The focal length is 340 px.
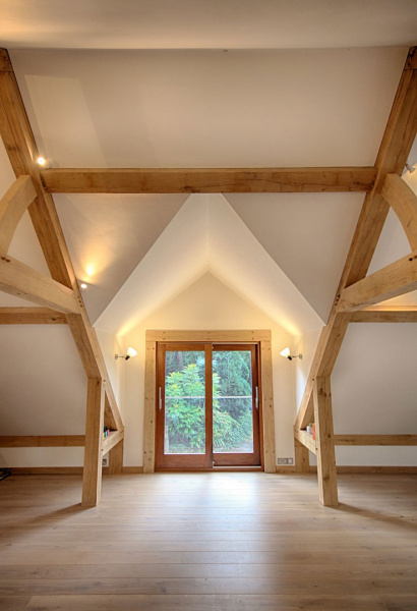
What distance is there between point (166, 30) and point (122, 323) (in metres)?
3.04

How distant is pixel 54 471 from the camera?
4.39 m

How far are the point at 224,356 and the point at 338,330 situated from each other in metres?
2.00

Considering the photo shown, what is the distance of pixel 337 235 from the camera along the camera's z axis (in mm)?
2715

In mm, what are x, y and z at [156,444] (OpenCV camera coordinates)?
(-715, 1895, 4578)

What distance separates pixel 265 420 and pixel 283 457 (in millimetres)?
535

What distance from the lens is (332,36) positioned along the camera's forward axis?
1.57 m

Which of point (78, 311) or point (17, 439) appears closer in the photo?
point (78, 311)

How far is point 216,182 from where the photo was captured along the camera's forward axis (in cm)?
240

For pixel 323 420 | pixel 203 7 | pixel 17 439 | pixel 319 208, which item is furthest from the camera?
pixel 17 439

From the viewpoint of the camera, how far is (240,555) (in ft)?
7.88

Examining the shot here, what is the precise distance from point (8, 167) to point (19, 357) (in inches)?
80.8

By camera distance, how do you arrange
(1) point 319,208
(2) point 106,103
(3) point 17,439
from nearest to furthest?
(2) point 106,103
(1) point 319,208
(3) point 17,439

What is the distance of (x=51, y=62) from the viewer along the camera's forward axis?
6.35 feet

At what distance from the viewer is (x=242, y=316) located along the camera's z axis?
4766 millimetres

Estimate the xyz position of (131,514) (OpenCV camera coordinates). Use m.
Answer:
(-0.72, 1.95, 3.13)

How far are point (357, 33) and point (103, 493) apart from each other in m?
4.36

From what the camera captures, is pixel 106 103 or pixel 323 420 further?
pixel 323 420

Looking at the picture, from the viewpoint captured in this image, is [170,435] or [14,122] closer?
[14,122]

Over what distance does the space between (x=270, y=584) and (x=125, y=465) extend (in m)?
2.84

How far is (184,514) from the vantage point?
3.11 m

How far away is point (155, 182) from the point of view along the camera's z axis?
7.84 feet

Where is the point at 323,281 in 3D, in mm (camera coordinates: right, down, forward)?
(1025, -212, 2979)
